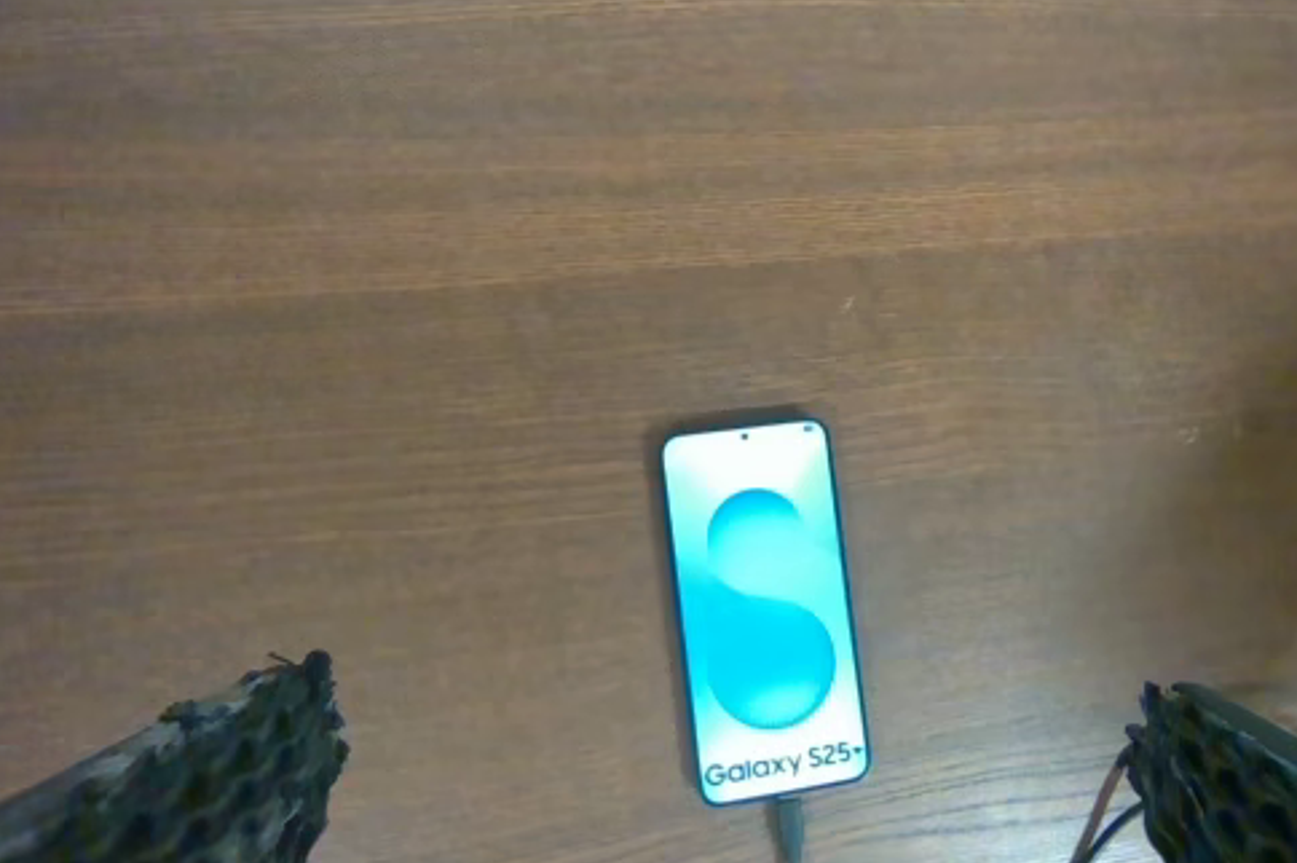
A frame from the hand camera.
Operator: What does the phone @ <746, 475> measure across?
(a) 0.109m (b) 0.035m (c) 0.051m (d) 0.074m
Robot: d
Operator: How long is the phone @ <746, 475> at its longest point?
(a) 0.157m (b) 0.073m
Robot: a
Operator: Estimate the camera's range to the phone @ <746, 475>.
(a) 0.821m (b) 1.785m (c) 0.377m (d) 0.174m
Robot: c
